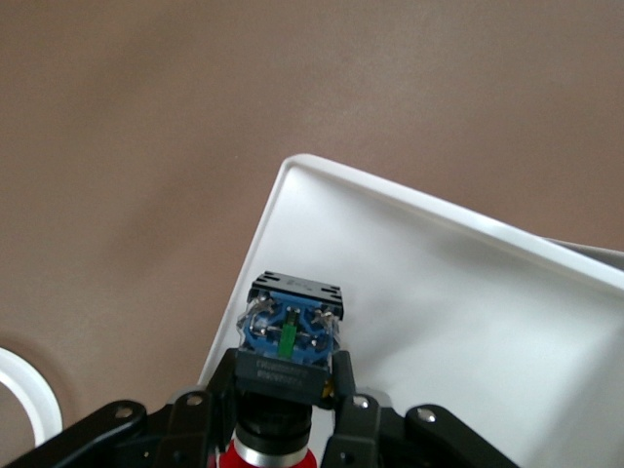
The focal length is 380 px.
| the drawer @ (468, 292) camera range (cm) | 18 |
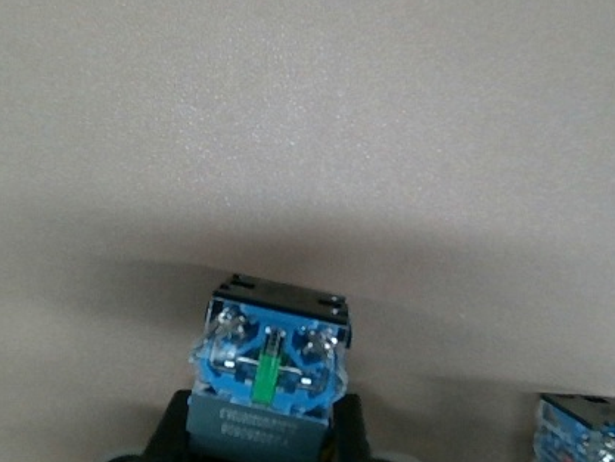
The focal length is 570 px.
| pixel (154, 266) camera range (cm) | 17 |
